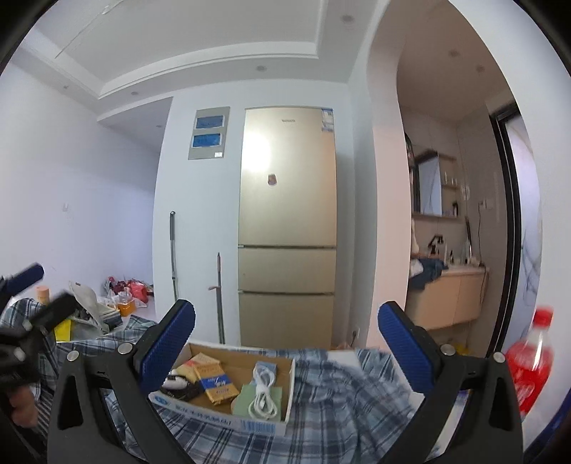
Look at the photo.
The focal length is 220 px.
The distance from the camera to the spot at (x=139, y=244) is 296.5 cm.
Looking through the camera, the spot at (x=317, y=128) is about 112.6 cm away.
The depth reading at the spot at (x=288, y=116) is 112.8 cm.
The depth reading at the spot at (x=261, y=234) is 114.0 cm.
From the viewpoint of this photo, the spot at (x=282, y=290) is 113.7 cm away.
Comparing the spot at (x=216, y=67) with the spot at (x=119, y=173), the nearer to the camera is the spot at (x=216, y=67).
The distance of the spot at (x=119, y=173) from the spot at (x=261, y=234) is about 277.3 cm.
